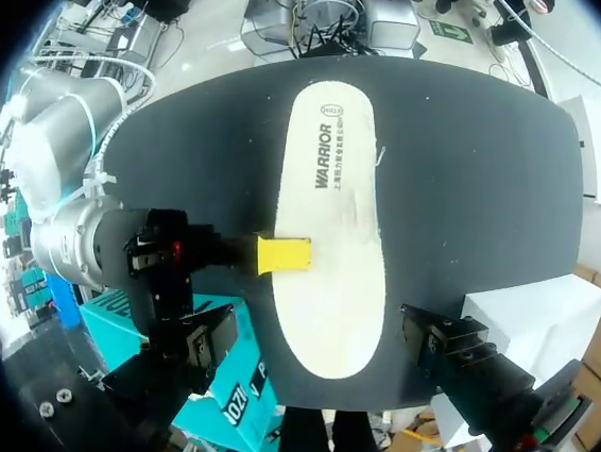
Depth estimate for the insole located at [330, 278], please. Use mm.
157 millimeters
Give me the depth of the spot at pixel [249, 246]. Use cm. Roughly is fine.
14 centimeters
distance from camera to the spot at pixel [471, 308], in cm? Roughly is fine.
26 centimeters
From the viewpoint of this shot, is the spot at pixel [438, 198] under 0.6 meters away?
yes
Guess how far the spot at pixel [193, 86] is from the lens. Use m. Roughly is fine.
0.32 meters
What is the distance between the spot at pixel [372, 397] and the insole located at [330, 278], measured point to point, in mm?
389 millimeters
